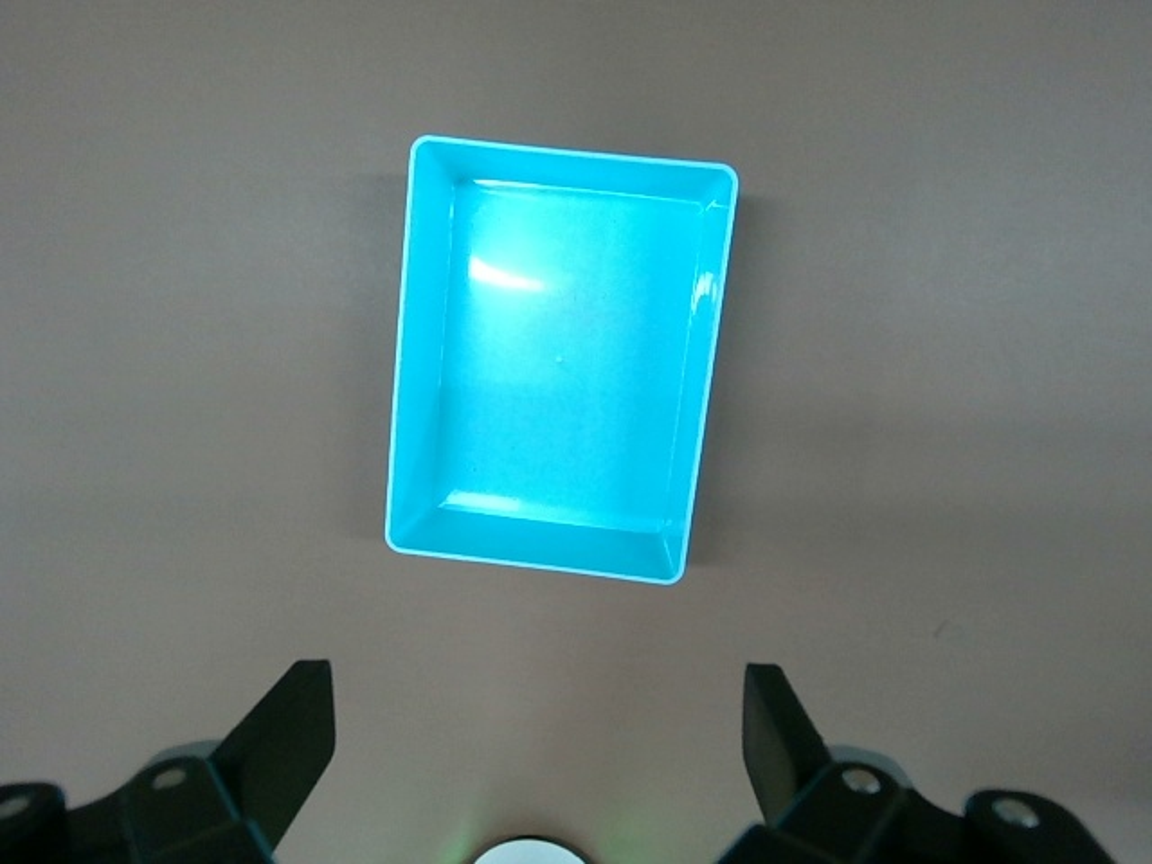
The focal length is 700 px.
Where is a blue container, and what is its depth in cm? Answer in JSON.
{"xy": [562, 288], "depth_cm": 62.0}
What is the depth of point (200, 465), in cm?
66.2
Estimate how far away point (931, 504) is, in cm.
63.8
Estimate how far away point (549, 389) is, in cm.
63.5
